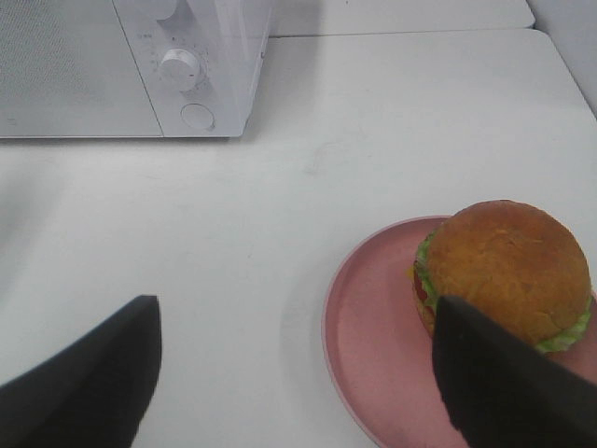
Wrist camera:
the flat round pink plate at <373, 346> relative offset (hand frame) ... right: 6.2 centimetres, down: 15.9 centimetres, forward: 19.8 centimetres
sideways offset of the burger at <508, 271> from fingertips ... right: 13.2 centimetres
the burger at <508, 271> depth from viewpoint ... 28.8 centimetres
